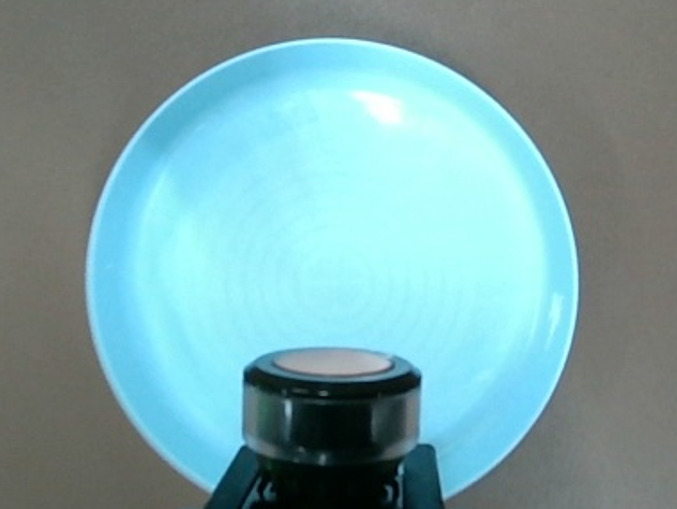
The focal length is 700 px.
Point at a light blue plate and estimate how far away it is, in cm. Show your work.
Position in the image: (328, 192)
Endpoints: (88, 260), (576, 271)
Size in the image = sqrt((576 - 88)**2 + (271 - 260)**2) = 488 px
True size ~ 18.4 cm
Distance = focal length * true size / size in the image = 700 * 18.4 / 488 = 26.4 cm
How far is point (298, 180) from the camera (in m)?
0.271
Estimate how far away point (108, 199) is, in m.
0.260
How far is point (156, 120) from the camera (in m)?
0.257
